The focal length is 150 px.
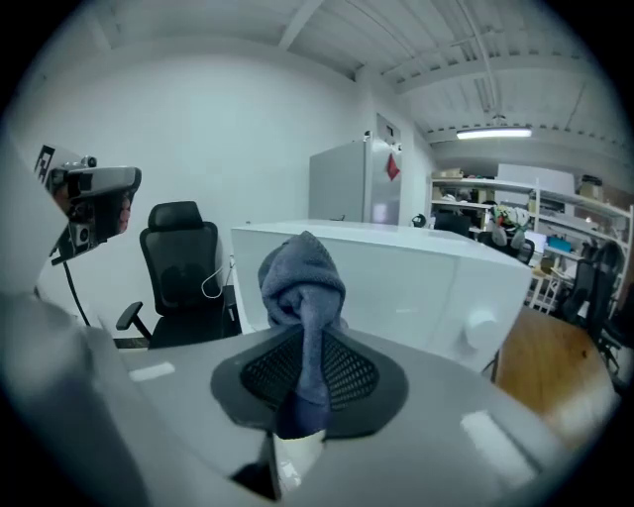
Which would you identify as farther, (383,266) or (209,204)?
(209,204)

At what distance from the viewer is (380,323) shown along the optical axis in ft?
0.53

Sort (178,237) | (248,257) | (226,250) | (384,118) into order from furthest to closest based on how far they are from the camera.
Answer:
(384,118)
(226,250)
(178,237)
(248,257)

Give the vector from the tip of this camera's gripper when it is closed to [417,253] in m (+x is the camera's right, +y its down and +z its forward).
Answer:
(0.104, -0.050, 0.021)

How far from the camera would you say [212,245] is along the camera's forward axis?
877mm

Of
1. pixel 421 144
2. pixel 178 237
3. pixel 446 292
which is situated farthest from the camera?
pixel 421 144

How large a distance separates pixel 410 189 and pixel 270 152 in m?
1.75

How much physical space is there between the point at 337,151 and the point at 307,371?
1096mm

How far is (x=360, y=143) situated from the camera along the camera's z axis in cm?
74.3

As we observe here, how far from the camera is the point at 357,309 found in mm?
175

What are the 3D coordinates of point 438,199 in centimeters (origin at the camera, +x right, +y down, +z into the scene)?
(235.7, -99.8, 232.0)

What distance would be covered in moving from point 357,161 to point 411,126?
70.83 inches

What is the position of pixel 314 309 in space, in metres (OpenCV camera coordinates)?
(-0.001, 0.040, 0.099)

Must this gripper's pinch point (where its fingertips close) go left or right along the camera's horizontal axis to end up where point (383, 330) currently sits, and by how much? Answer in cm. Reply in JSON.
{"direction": "right", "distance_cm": 9.0}

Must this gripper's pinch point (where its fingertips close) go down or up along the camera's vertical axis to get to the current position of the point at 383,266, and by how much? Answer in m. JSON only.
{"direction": "up", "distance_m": 0.037}

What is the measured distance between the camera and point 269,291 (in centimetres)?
10.5

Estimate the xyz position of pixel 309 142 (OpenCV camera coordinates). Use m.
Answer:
(-0.056, -0.957, 1.138)

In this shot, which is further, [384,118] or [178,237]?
[384,118]

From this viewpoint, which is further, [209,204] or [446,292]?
[209,204]

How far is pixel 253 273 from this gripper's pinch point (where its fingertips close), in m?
0.20

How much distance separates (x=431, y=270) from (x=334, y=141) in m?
1.57

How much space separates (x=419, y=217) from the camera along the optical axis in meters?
1.81

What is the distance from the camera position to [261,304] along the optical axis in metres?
0.29

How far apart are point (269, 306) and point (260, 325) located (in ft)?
0.88

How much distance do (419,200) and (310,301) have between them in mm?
3041

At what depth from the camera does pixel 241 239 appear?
0.884ft

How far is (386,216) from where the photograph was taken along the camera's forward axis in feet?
3.07
